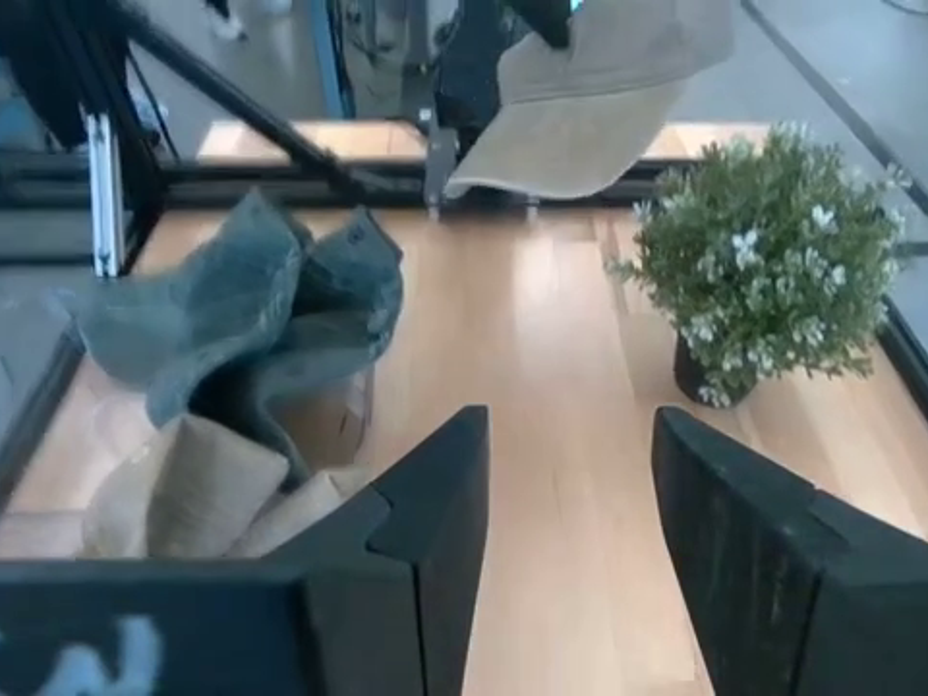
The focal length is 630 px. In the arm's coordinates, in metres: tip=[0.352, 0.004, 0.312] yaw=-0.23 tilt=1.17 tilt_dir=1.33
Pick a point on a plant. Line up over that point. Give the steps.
Plant: pixel (770, 244)
Going straight down, the gripper lands: below the picture
Error right in the picture ≈ 0.157 m
Error up in the picture ≈ 0.260 m
Picture right, in the arm's axes = (cos(yaw), sin(yaw)) = (cos(-0.23), sin(-0.23)) = (0.974, -0.228)
Picture up, in the arm's axes = (-sin(yaw), cos(yaw)) = (0.228, 0.974)
Move = error right × picture right + error up × picture up = 0.157 × (0.974, -0.228) + 0.260 × (0.228, 0.974) = (0.212, 0.217) m
New position = tip + move = (0.352, 0.004) + (0.212, 0.217) = (0.564, 0.221) m
Length of the move = √(0.212² + 0.217²) = 0.303 m
Lined up before the move (within 0.02 m)? 0.303 ≥ 0.02, so no
